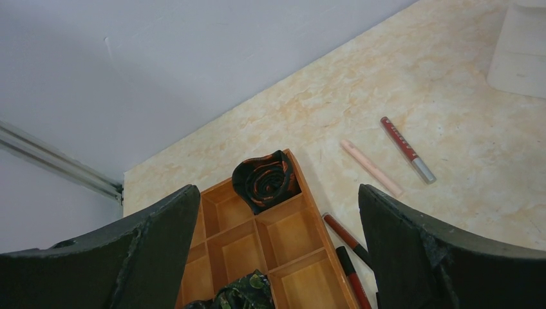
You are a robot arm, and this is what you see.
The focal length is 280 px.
- sideways move to the slim red-and-silver makeup tube: 20 cm right
- tool tip to the slim red-and-silver makeup tube along axis: 19 cm
